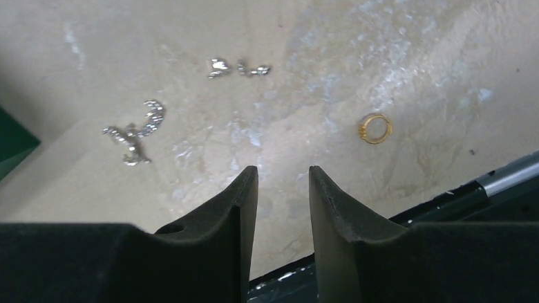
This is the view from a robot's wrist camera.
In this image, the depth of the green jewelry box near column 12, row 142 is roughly 20.6 centimeters.
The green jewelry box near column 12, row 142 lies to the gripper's left.
